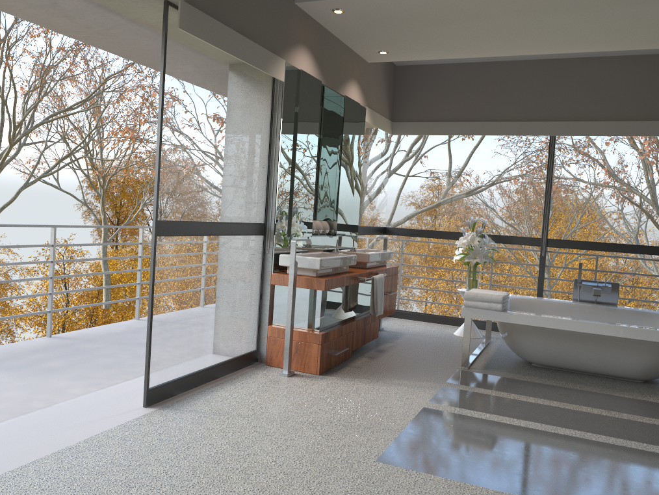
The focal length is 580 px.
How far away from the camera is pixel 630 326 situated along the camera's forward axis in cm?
427

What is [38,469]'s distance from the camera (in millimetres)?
2489

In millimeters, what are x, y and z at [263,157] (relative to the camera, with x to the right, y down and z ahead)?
(-811, -1112, 7078)

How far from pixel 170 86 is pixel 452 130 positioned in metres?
3.28

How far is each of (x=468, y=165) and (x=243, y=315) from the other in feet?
13.6

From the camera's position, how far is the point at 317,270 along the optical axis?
432cm

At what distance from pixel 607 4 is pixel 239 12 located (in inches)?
101

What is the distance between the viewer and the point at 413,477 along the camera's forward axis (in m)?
2.65

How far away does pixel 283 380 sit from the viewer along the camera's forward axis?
4045mm

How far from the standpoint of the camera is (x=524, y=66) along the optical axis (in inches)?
246

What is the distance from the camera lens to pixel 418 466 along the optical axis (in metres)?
2.78

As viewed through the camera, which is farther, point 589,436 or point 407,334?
point 407,334

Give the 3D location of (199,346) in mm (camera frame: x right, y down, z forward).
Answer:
(-1515, 1153, 6744)

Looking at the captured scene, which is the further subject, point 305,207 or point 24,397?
point 305,207

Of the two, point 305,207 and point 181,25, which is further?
point 305,207

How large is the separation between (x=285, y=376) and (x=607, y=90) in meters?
4.46

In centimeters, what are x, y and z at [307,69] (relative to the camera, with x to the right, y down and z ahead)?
(-18, -146, 471)

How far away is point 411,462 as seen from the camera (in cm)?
281

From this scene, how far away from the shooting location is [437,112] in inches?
261

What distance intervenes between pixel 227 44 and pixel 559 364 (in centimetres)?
360

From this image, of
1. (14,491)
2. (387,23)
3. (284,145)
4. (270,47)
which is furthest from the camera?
(387,23)

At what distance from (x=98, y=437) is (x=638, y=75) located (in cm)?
585

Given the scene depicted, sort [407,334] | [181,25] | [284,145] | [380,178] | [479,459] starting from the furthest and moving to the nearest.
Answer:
1. [380,178]
2. [407,334]
3. [284,145]
4. [181,25]
5. [479,459]
